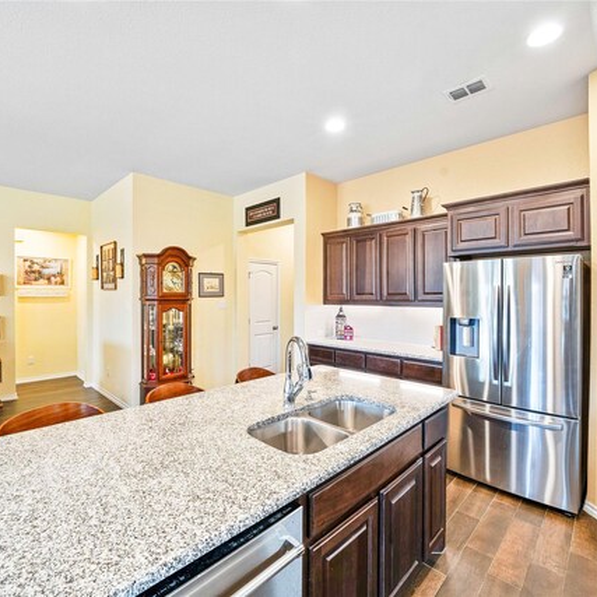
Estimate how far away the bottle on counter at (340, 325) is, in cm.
441.4
